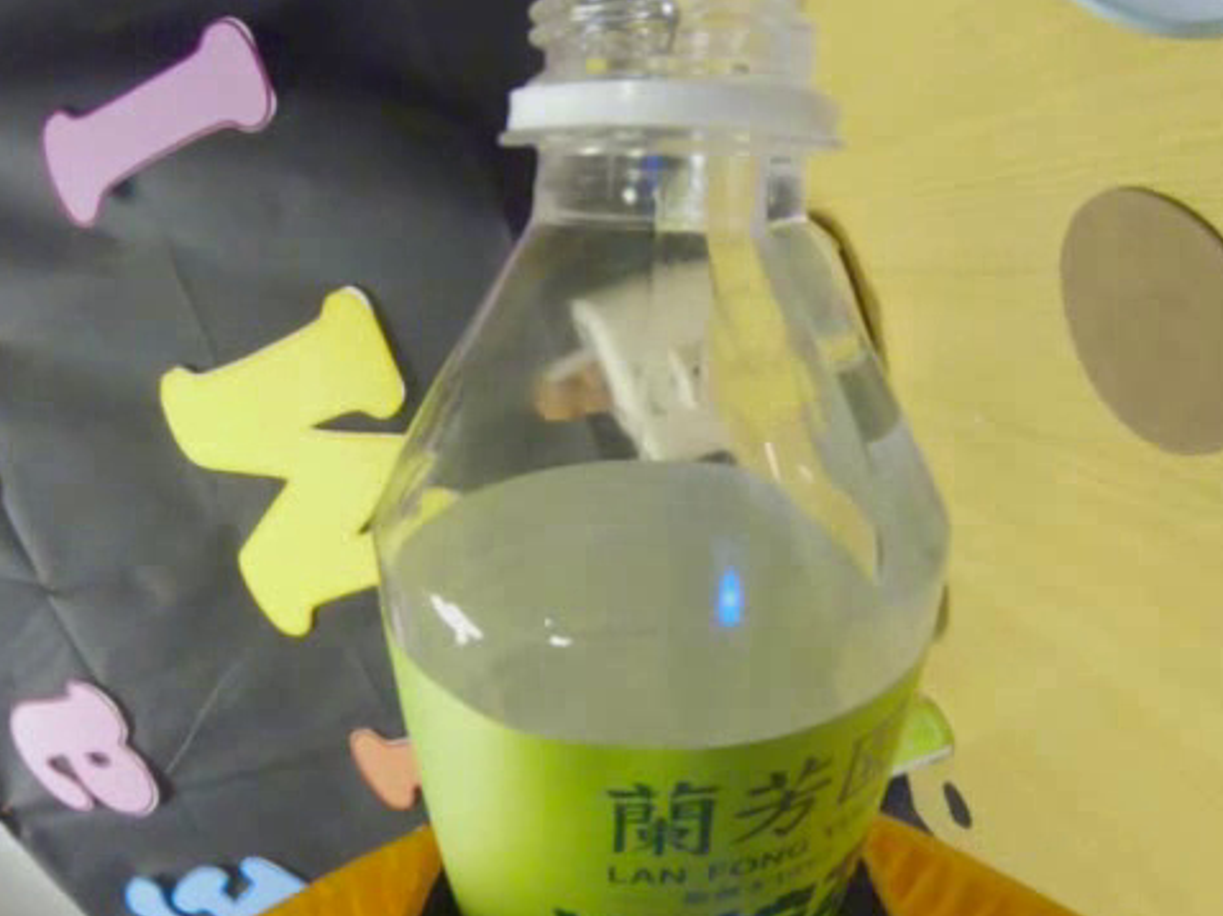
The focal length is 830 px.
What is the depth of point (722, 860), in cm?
7.8
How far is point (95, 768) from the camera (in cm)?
86.0
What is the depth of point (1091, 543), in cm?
41.1
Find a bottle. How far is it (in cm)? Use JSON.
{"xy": [656, 510], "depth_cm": 7.2}
